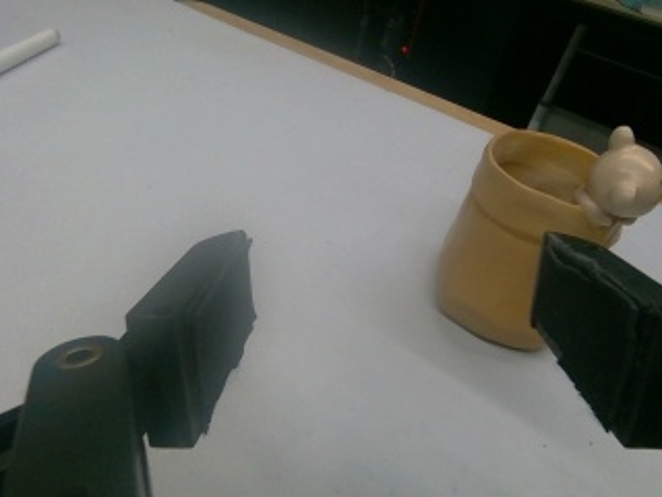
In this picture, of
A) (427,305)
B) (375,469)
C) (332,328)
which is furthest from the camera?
(427,305)

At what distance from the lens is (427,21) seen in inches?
69.02

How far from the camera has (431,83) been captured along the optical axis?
1.809 metres

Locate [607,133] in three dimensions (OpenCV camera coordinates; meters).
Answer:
(0.931, -0.387, 1.454)

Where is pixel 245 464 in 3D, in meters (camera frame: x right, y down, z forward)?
(-0.029, 0.073, 0.153)

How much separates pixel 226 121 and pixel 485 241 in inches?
9.23

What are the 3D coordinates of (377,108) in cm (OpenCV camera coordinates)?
(4.4, -13.2, 42.1)

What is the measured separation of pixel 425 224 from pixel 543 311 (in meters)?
0.194

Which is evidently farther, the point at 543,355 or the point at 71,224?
the point at 71,224

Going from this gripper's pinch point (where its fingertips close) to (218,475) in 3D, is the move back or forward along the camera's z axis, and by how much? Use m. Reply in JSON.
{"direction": "forward", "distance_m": 0.038}

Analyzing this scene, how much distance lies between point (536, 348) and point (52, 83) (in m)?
0.380

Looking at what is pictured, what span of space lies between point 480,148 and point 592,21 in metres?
0.829

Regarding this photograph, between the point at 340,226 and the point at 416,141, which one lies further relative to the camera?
the point at 416,141

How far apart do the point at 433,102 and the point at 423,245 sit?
0.991ft

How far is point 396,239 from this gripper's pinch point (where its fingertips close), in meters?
0.156

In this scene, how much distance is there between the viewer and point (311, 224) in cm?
26.3

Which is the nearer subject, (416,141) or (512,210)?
(512,210)

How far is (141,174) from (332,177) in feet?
0.390

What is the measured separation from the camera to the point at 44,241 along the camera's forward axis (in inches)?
8.67

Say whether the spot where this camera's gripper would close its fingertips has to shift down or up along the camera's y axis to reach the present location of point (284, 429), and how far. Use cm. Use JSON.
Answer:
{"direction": "down", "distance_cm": 5.9}

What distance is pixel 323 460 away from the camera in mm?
158

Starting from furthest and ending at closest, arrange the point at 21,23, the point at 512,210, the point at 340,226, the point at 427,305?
1. the point at 21,23
2. the point at 340,226
3. the point at 427,305
4. the point at 512,210

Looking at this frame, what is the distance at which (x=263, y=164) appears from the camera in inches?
12.09

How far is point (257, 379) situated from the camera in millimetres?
179

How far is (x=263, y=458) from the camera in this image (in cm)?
15.5

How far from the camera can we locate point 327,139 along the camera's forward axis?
0.353 meters

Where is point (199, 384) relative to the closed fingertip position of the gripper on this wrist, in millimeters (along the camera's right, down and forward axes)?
(-37, 15, -38)
